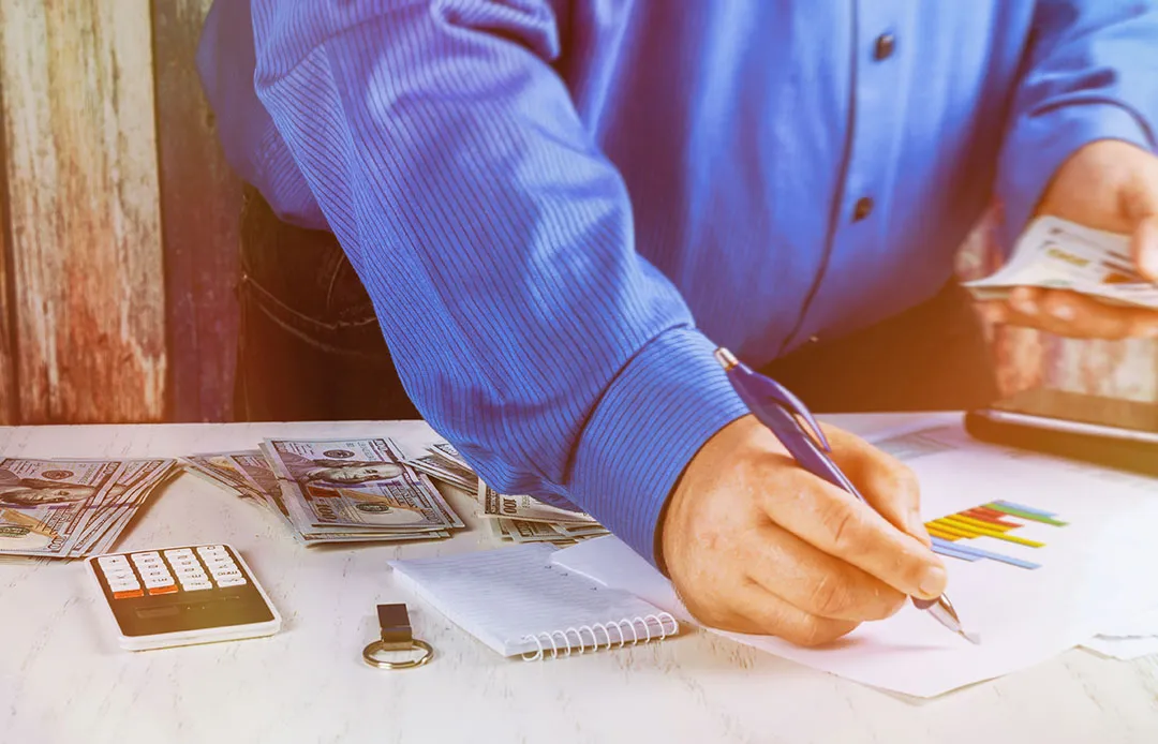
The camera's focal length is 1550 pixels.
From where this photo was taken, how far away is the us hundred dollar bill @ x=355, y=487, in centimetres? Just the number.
77.2

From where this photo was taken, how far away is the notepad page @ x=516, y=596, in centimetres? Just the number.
61.8

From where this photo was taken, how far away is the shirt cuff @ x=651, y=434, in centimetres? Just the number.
62.7

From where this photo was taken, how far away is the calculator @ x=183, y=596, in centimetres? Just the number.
59.7

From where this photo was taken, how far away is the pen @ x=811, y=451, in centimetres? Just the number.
58.7

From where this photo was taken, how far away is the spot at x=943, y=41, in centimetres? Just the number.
98.5

